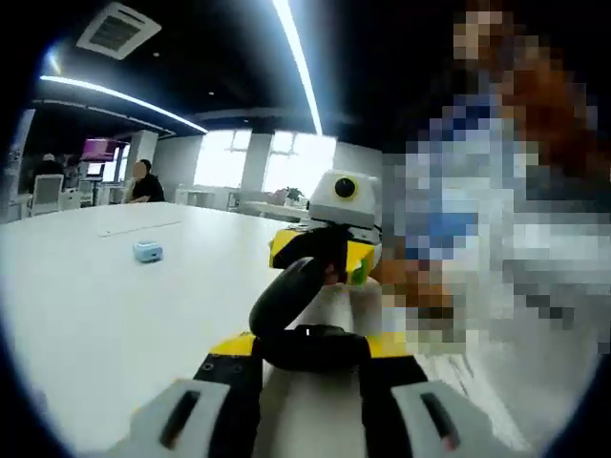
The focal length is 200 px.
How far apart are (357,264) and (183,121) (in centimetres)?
531.0

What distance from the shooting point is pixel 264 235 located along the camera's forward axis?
556mm

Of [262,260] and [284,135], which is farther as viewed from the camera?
[284,135]

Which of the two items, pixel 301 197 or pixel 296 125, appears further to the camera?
pixel 296 125

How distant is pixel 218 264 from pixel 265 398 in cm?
23.5

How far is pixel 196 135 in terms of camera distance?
168.62 inches

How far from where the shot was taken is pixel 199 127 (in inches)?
156.77

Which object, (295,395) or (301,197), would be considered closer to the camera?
(295,395)

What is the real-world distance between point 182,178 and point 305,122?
3486mm

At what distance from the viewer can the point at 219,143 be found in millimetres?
4426

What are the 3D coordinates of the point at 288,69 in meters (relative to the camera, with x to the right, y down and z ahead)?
(-0.291, -2.392, 2.012)

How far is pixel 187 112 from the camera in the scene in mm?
3160

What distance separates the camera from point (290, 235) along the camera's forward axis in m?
0.150

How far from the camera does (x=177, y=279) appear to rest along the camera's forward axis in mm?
212

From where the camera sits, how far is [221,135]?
173.36 inches

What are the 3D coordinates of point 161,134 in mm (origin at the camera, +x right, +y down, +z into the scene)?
(-4324, -3154, 4058)

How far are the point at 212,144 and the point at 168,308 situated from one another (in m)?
5.582

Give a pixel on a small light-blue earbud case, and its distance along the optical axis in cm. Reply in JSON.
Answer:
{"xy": [147, 251], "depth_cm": 22.8}
